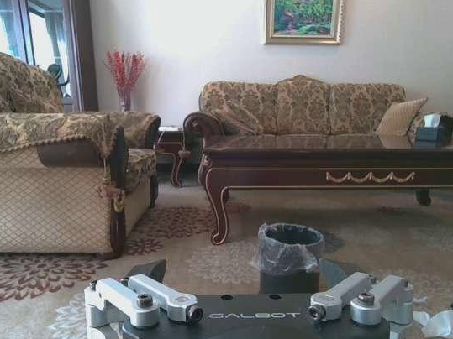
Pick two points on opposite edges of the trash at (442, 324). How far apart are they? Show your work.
Physical size: about 7.9 cm
Endpoints: (441, 336), (444, 311)
Size in the image = sqrt((444 - 441)^2 + (336 - 311)^2) = 25 px
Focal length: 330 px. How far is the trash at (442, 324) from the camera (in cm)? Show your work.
Depth = focal length * physical size / size in the image = 330 * 7.9 / 25 = 104.3 cm
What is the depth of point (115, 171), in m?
1.48
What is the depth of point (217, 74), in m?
3.50
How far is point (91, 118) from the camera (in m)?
1.20
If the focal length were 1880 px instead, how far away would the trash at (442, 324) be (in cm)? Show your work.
Depth = focal length * physical size / size in the image = 1880 * 7.9 / 25 = 594.1 cm
